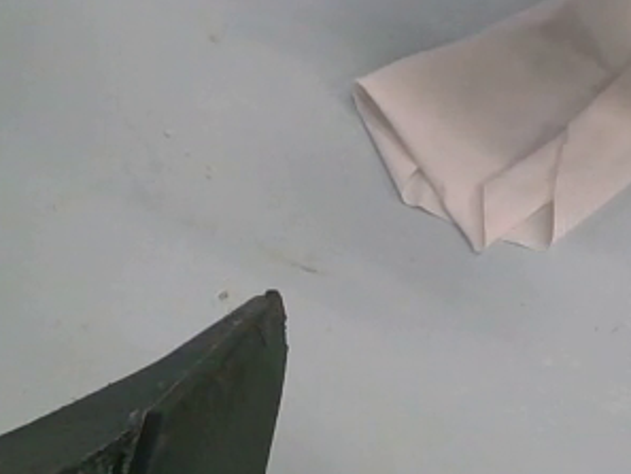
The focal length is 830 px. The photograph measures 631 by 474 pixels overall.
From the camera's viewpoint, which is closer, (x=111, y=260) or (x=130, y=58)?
(x=111, y=260)

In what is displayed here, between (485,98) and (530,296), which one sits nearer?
(530,296)

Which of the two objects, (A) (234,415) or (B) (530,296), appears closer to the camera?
(A) (234,415)

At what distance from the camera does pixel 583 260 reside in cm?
35.1

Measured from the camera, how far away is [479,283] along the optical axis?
0.352 m

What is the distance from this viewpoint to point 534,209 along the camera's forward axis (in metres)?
0.363

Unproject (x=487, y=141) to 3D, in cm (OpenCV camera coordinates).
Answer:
(8.0, -4.4, 37.8)

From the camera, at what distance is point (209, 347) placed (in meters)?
0.123

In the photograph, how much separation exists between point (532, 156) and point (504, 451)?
135 millimetres

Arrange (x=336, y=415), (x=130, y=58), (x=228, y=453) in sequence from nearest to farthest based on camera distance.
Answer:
1. (x=228, y=453)
2. (x=336, y=415)
3. (x=130, y=58)

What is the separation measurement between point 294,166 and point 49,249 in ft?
0.357

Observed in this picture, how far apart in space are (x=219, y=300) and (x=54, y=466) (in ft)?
0.917

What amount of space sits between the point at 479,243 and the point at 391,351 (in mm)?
62

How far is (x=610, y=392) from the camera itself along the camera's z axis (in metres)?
0.327

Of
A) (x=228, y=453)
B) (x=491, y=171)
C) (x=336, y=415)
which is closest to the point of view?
(x=228, y=453)

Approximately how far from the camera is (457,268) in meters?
0.356

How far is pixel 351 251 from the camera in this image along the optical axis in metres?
0.364

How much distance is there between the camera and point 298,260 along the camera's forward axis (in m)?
0.365

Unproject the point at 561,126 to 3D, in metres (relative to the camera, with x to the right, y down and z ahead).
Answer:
(0.116, -0.052, 0.379)

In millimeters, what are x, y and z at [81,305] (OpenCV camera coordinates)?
(-95, 28, 367)

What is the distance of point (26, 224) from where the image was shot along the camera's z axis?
38.5cm

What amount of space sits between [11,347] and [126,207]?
0.240 ft

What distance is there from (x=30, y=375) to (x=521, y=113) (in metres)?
0.239
